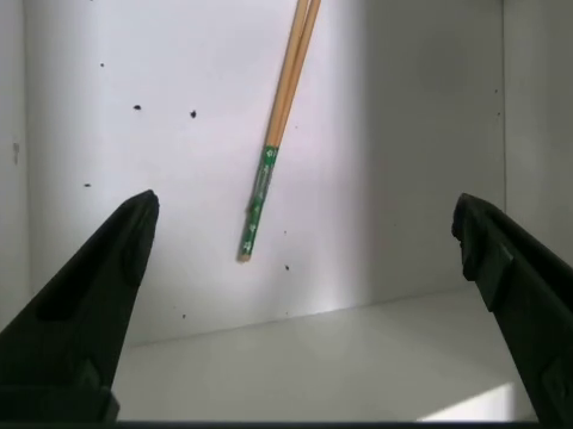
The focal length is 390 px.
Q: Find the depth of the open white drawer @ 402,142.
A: 30.9 cm.
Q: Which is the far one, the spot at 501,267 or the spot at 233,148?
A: The spot at 233,148.
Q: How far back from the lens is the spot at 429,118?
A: 31.2 cm.
